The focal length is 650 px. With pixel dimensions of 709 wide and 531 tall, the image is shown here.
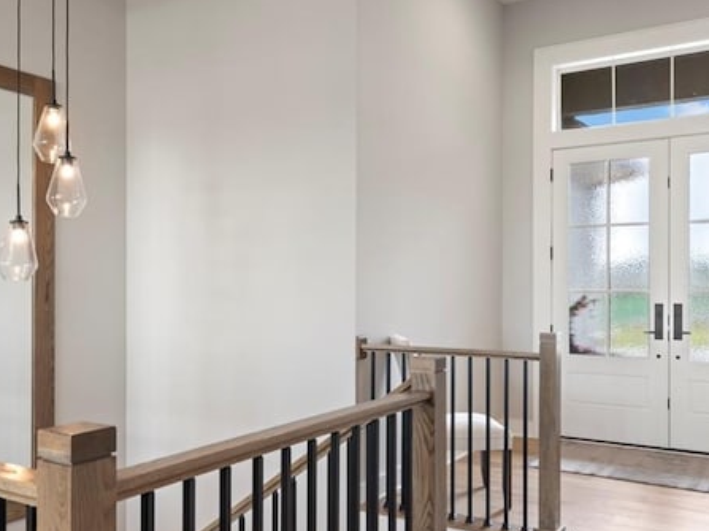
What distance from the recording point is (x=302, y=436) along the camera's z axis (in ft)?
4.84

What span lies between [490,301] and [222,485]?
410cm

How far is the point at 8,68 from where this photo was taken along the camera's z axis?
393cm

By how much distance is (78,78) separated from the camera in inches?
166

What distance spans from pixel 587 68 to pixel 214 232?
3.24m

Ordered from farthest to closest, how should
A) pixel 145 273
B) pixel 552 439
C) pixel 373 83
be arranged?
pixel 145 273
pixel 373 83
pixel 552 439

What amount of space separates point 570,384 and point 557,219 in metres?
1.32

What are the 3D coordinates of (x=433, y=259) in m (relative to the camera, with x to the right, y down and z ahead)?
(0.54, -0.04, 4.37)

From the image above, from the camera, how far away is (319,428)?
1.54 metres

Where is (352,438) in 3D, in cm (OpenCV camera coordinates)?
(0, 46, 171)

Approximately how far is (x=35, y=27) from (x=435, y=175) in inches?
103

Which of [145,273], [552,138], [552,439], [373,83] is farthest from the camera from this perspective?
[552,138]

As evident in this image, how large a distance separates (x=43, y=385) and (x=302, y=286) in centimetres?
171

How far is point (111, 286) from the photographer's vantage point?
173 inches

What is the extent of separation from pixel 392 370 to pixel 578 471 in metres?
1.62

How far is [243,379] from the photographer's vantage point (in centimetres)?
392

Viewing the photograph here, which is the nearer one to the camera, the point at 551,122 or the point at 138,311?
the point at 138,311

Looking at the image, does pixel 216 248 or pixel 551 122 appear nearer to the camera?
pixel 216 248

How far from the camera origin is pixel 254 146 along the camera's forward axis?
3.91m

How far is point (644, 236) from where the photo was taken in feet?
15.8

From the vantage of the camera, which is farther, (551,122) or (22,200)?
(551,122)

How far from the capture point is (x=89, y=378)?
4260mm

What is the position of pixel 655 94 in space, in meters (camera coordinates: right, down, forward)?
(2.28, -1.30, 4.85)
